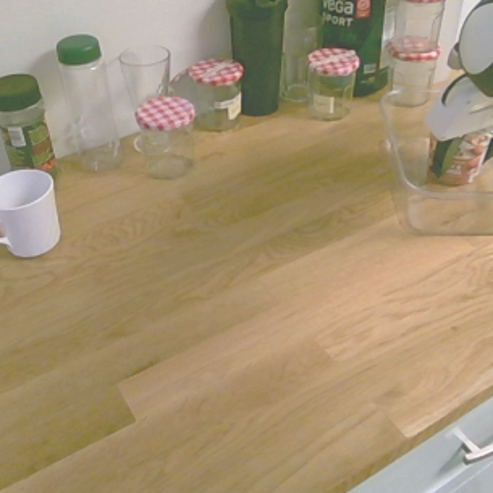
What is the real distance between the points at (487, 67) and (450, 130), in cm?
17.7
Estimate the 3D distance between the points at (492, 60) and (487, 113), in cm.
20.0
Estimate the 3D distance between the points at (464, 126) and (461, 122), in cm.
1.5
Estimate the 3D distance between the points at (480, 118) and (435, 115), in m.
0.06
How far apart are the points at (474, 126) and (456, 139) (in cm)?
3.0
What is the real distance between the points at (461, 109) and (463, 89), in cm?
2.2
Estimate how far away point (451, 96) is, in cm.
71.4
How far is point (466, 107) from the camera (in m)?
0.72
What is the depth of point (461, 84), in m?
0.71
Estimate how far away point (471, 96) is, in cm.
70.6
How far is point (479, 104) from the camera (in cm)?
73.1
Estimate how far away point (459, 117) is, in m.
0.73
